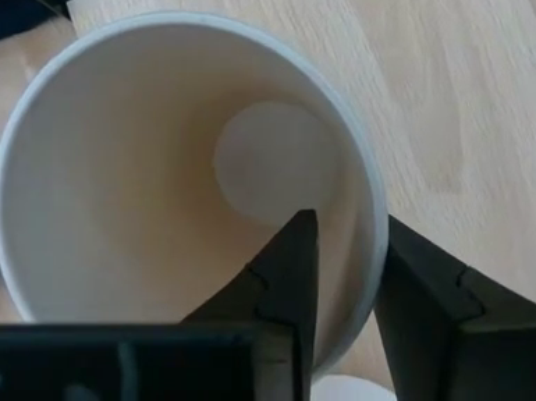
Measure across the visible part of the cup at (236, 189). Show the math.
Actual span ≈ 7.6 cm
Opposite edges: (0, 146), (386, 217)
Apparent span = √((386 − 0)² + (217 − 146)²) = 392 px
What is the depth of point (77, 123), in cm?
10.1
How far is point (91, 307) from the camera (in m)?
0.106
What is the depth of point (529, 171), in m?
0.195
